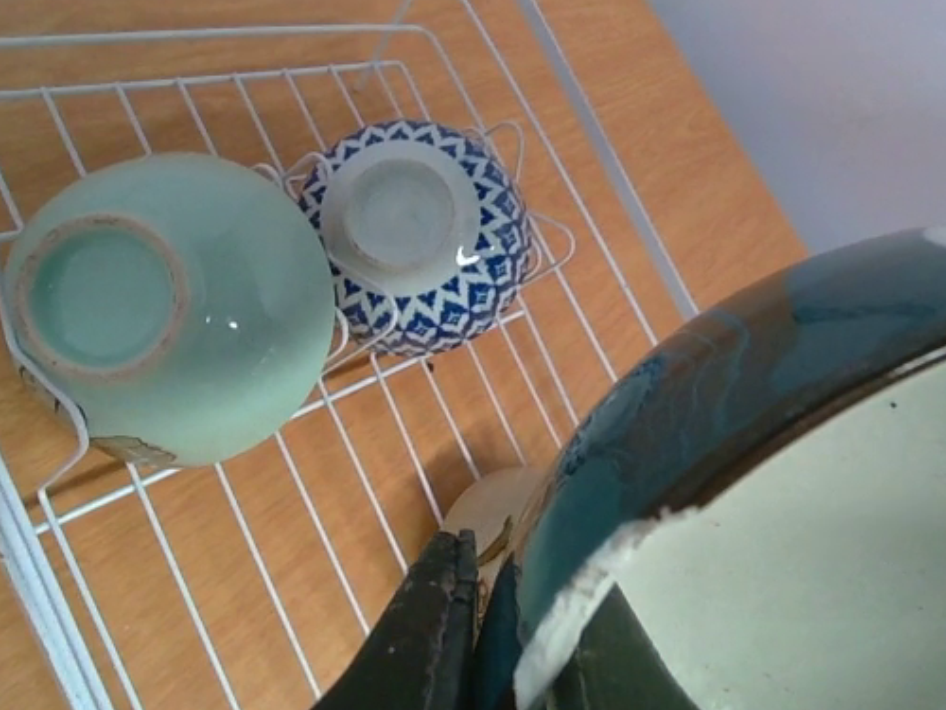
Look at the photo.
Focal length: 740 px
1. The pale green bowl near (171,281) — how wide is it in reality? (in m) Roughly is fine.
My estimate is 0.10 m.
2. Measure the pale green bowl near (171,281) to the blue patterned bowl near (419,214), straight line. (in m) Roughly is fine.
My estimate is 0.11 m.
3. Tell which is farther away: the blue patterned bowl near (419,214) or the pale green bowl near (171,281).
The farther one is the blue patterned bowl.
